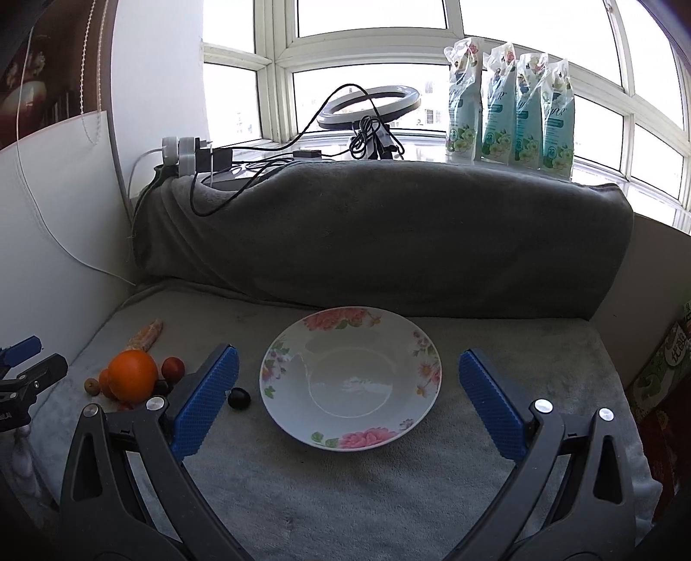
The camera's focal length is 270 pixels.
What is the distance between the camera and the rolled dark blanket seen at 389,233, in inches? 11.6 inches
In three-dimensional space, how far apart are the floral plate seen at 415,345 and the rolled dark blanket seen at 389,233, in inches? 5.0 inches
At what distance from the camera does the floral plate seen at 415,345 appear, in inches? 10.9 inches
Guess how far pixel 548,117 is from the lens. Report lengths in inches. 12.1 inches
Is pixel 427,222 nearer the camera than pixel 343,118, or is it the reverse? pixel 427,222
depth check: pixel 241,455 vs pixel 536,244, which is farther pixel 536,244
